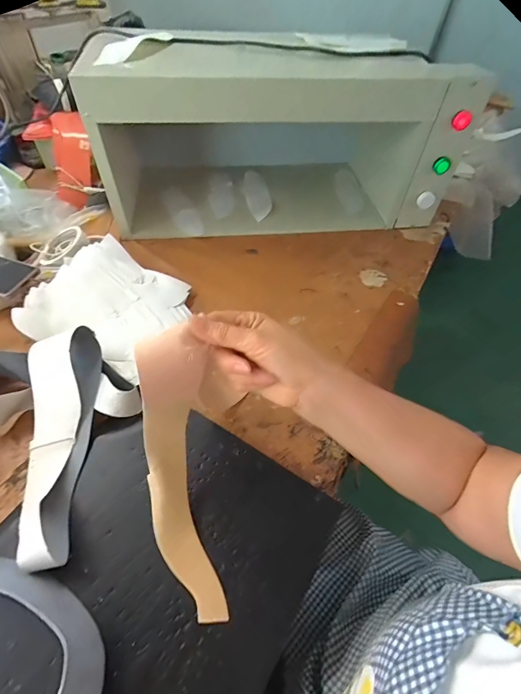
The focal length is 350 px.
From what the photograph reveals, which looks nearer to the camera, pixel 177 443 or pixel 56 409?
pixel 177 443

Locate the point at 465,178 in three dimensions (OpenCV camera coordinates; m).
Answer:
(0.499, -0.410, 0.841)

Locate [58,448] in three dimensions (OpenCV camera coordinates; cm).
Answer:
(-24.6, 12.3, 42.1)

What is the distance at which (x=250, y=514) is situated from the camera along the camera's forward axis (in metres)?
0.389

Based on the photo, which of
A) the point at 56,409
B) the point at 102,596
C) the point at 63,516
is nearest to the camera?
the point at 102,596

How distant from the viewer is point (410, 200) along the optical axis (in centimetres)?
71.3

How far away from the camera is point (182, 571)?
35.5 cm

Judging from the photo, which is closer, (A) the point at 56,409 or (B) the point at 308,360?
(B) the point at 308,360

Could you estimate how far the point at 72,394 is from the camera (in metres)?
0.437

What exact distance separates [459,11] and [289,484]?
204.0cm

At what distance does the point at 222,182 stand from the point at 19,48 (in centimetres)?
71.4

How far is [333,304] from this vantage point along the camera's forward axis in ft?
2.087

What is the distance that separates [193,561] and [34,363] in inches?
12.32

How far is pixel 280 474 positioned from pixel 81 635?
237 millimetres

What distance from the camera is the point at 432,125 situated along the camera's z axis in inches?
23.78

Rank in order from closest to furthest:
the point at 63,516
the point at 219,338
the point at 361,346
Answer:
the point at 219,338, the point at 63,516, the point at 361,346

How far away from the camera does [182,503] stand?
377 mm

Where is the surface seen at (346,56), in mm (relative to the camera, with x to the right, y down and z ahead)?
(172, -580, 692)

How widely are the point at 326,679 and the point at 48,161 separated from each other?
3.772 feet

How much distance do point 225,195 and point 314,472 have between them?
64.7 cm

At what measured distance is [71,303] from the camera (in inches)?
21.35

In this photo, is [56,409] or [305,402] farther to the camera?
[56,409]

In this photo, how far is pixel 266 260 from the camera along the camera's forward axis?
698 millimetres
